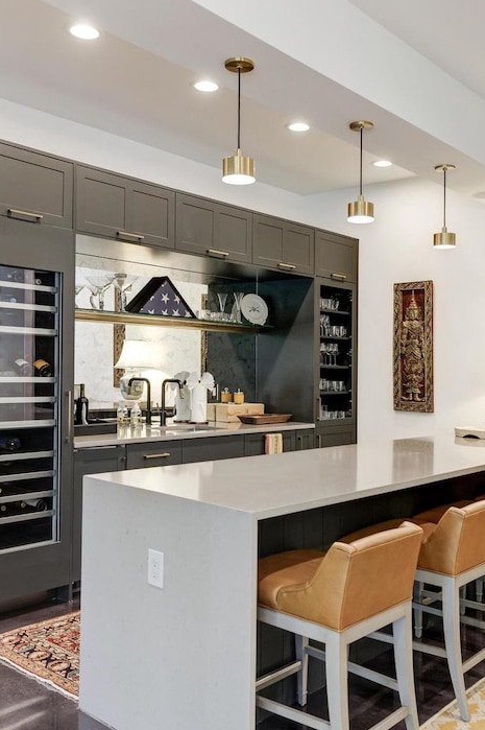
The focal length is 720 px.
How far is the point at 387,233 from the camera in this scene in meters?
6.05

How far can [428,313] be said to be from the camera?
577 cm

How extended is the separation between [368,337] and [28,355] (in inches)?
125

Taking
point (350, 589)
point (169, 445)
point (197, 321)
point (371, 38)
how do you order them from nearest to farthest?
point (350, 589), point (371, 38), point (169, 445), point (197, 321)

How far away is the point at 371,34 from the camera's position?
3.17 metres

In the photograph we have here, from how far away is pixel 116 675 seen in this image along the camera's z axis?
2.66 m

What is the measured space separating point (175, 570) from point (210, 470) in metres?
0.66

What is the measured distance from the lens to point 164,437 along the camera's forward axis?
4625mm

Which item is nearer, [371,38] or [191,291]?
[371,38]

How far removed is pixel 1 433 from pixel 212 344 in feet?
7.84

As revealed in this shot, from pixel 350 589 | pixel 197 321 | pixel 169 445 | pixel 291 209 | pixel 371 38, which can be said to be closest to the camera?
pixel 350 589

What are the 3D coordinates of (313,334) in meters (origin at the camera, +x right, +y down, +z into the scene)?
(0.59, -0.25, 5.91)

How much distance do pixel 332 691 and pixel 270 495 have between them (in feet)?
2.08

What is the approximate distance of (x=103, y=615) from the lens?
2713 mm

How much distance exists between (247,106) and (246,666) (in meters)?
3.18

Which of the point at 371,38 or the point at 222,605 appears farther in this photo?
the point at 371,38

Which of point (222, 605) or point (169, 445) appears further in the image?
point (169, 445)

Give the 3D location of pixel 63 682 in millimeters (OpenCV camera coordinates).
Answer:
(-749, 1326, 3044)

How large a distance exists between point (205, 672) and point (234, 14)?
2202mm

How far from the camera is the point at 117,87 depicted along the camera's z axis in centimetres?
403

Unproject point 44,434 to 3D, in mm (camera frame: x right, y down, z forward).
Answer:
(-1097, 387, 4038)

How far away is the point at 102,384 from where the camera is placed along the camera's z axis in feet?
16.6

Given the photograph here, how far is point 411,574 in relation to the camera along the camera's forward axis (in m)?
2.46
